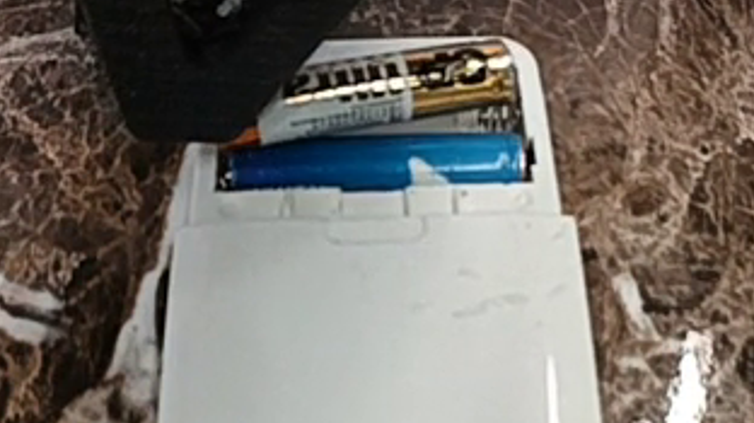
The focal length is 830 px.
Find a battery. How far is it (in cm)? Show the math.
Pixel: (416, 160)
Endpoints: (223, 163), (525, 163)
Apparent size = 525 − 223 = 302 px
Physical size ≈ 4.3 cm
Depth = focal length × physical size / apparent size = 830 × 4.3 / 302 = 11.8 cm
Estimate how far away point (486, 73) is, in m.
0.121
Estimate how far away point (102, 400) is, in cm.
11.7
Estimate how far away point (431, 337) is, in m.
0.101
